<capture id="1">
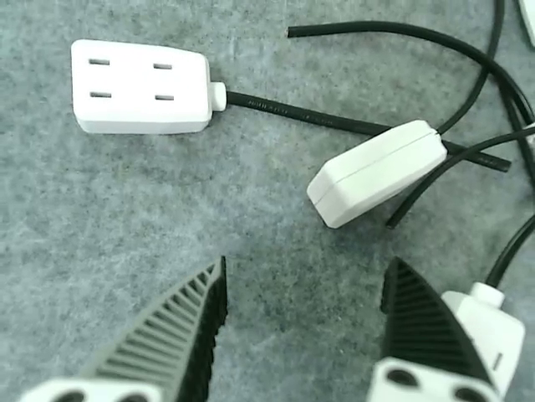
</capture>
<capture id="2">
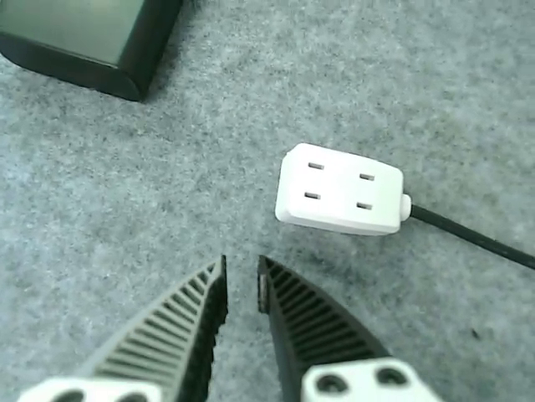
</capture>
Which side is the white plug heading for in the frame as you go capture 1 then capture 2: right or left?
Right
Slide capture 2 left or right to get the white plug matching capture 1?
Left
